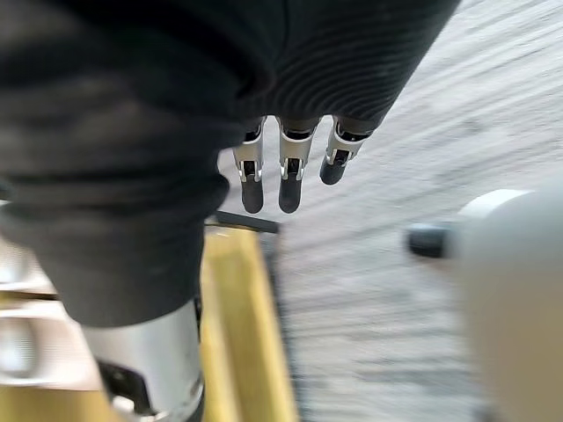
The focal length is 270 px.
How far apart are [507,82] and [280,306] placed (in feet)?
2.191

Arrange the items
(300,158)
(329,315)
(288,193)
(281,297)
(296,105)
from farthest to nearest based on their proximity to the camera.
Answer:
(281,297)
(329,315)
(288,193)
(300,158)
(296,105)

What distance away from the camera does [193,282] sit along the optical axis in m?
0.065

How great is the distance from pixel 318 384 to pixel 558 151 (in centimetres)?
66.2

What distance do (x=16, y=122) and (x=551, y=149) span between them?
64.4 centimetres

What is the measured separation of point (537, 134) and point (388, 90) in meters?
0.567

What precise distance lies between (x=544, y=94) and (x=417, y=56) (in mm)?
593

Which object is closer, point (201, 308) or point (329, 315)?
point (201, 308)

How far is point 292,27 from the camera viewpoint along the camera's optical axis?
1.88 inches

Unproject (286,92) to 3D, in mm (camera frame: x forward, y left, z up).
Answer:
(67, -3, 32)

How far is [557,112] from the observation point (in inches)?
16.89

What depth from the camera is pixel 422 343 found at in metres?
0.533

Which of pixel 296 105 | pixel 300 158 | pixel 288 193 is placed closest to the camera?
pixel 296 105

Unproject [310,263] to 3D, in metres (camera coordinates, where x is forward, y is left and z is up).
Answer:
(0.666, -0.094, -0.105)

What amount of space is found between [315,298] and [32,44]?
26.48 inches

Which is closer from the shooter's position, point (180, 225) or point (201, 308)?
point (180, 225)

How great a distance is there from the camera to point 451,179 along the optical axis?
1.669 feet

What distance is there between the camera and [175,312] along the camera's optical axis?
6.2 cm

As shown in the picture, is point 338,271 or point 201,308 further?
point 338,271

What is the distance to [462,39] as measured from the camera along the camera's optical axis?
511mm

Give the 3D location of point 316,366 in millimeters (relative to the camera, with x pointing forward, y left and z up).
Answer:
(648, -104, -353)

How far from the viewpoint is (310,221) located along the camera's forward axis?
0.674 metres

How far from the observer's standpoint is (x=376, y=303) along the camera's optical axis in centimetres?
58.0
